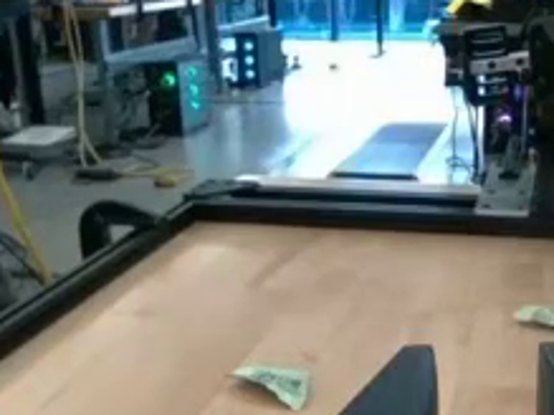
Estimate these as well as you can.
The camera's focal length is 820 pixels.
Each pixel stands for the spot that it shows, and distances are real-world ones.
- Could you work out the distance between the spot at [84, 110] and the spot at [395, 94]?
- 180.8 cm
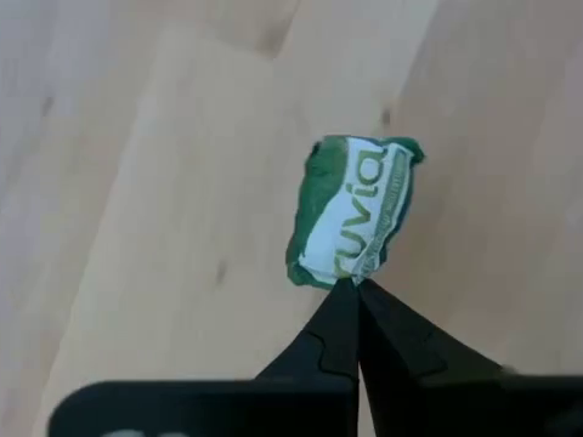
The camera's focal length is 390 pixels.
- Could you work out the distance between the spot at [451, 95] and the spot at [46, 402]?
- 19.9 cm
